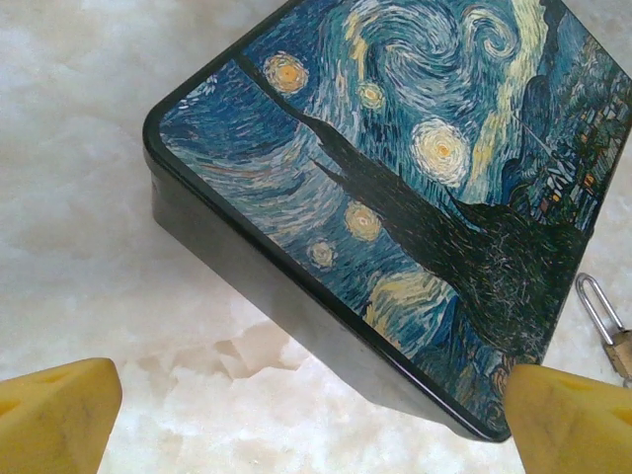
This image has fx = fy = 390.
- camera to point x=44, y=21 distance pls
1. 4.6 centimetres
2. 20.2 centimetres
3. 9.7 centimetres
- 2
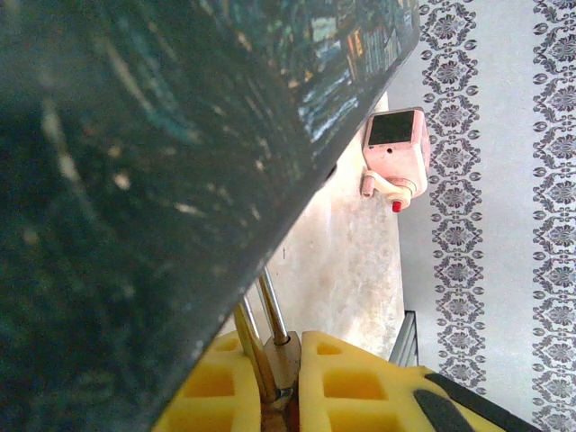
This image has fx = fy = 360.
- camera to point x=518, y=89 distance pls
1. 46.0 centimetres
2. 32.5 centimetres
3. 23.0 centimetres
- 1
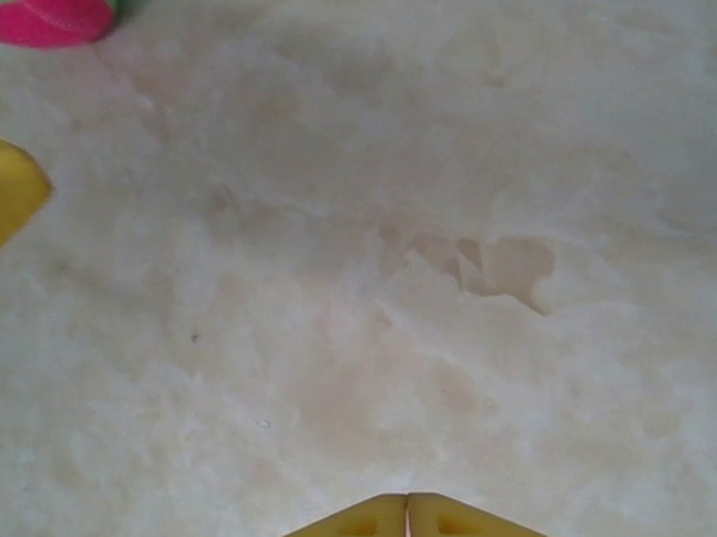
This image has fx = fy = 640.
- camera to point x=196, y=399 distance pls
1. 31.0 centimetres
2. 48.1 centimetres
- 1
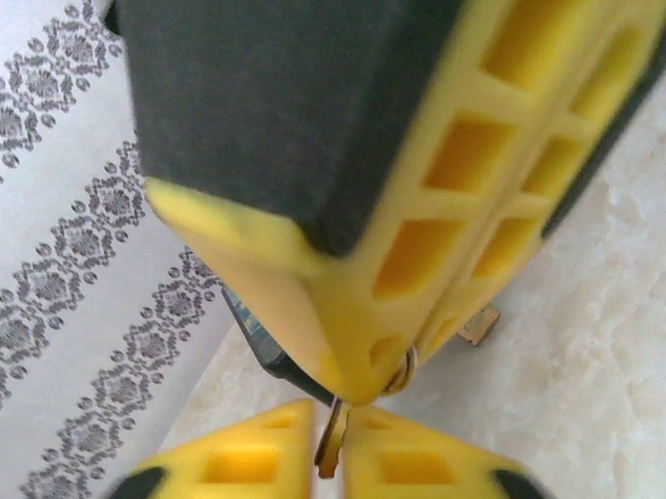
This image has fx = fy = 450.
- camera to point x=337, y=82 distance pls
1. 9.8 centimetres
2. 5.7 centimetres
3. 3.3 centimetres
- 3
